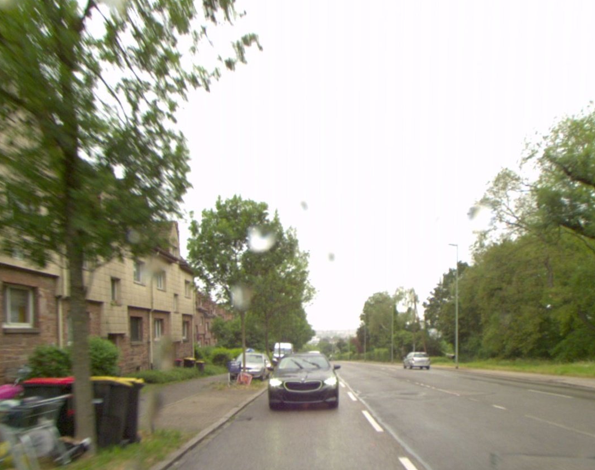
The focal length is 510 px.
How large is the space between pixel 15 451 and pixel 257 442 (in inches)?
174

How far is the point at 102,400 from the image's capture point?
6.69 meters

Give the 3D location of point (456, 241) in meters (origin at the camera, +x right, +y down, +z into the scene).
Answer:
(13.07, 0.64, 42.08)

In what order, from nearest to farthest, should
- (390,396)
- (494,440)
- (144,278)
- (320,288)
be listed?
1. (494,440)
2. (390,396)
3. (144,278)
4. (320,288)

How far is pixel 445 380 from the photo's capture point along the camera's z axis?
2208 cm

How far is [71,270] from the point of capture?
6483 mm

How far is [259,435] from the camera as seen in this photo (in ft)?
31.3

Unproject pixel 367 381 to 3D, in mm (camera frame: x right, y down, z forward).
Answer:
(3260, 6652, 22347)

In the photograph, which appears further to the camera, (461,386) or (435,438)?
(461,386)

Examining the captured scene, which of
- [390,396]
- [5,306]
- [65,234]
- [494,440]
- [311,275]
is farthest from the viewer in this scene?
[311,275]

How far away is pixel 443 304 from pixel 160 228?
223ft

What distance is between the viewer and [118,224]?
6192mm

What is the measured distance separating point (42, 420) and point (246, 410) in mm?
8125

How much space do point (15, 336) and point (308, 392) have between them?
8069 millimetres

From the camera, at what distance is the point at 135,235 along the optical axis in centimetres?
674

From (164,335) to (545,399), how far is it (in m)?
20.2

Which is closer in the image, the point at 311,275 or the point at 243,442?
the point at 243,442

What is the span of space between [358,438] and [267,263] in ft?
41.6

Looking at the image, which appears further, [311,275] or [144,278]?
[311,275]

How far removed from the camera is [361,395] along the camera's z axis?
1602 cm

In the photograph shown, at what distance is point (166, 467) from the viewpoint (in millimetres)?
6702

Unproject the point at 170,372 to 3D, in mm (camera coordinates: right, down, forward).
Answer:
(-6095, 6572, 23652)

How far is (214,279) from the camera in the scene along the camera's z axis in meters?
22.0
